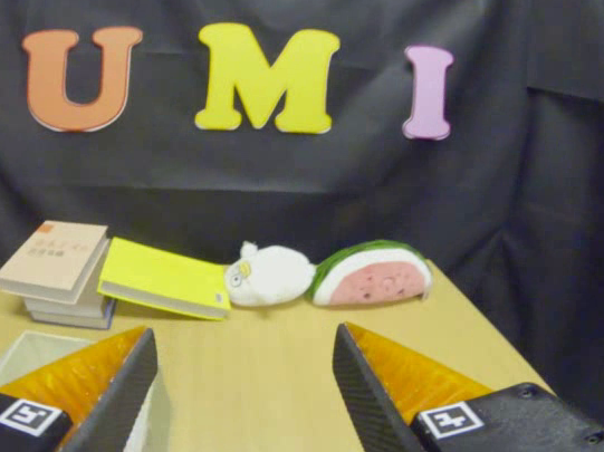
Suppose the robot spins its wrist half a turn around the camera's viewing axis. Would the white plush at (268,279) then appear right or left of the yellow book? left
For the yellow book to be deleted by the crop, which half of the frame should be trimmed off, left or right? left
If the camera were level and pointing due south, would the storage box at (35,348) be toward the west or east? east
